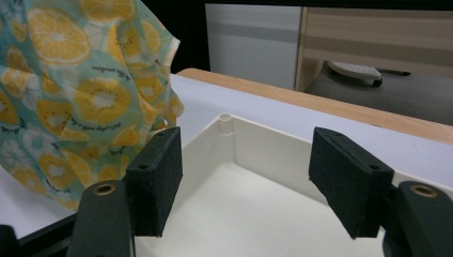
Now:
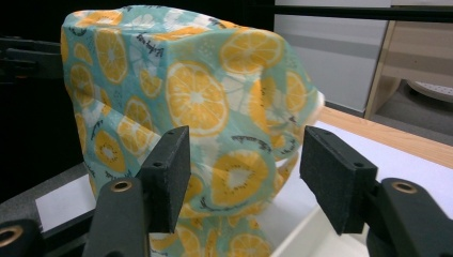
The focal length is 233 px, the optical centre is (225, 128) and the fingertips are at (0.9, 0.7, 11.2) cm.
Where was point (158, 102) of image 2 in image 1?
[27, 44]
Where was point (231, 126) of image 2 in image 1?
[92, 60]
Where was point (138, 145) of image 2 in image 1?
[19, 86]
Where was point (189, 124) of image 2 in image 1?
[48, 55]
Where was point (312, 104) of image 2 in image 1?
[167, 46]
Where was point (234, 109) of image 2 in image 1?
[96, 48]
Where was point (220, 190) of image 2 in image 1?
[85, 107]
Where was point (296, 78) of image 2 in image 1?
[149, 25]
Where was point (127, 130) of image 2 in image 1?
[10, 77]
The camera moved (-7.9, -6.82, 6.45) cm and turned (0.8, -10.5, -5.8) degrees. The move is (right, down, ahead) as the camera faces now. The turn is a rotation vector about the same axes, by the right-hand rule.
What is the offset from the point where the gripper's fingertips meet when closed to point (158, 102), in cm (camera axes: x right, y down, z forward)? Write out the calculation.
In image 1: (27, 44)
Lens distortion: small
Without the rotation = (27, 44) rotated by (-0.8, 10.5, 5.8) degrees = (100, 42)
Disparity in y = 42 - 102 = -60 px
Pixels from centre = 42 - 128 = -86 px
Depth = (focal length * move down - pixels from centre * move ahead) / disparity = (233 * (-6.82) - (-86) * 6.45) / (-60) = (-1589.06 - (-554.7)) / (-60) = -1034.36 / (-60) = 17.2 cm
Right of the camera = (x - centre x) * depth / focal length = (158 - 225) * 17.2 / 233 = -4.9 cm
Down from the camera = (y - centre y) * depth / focal length = (102 - 128) * 17.2 / 233 = -1.9 cm
From the fingertips = (right, down, depth) - fingertips = (-4.9, -1.9, 17.2) - (0.9, 0.7, 11.2) = (-5.8, -2.6, 6.0) cm
Between the fingers? no
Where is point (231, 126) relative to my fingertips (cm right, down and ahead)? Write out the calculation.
In image 1: (92, 60)
Lens distortion: small
Without the rotation = (92, 60) rotated by (-0.8, 10.5, 5.8) degrees = (151, 59)
Disparity in x = 151 - 231 = -80 px
Pixels from centre = 151 - 225 = -74 px
Depth = (focal length * move right - pixels from centre * move ahead) / disparity = (233 * (-7.9) - (-74) * 6.45) / (-80) = (-1840.7 - (-477.3)) / (-80) = -1363.4 / (-80) = 17.0 cm
Right of the camera = (x - centre x) * depth / focal length = (231 - 225) * 17.0 / 233 = 0.4 cm
Down from the camera = (y - centre y) * depth / focal length = (126 - 128) * 17.0 / 233 = -0.1 cm
From the fingertips = (right, down, depth) - fingertips = (0.4, -0.1, 17.0) - (0.9, 0.7, 11.2) = (-0.5, -0.8, 5.8) cm
Between the fingers? no
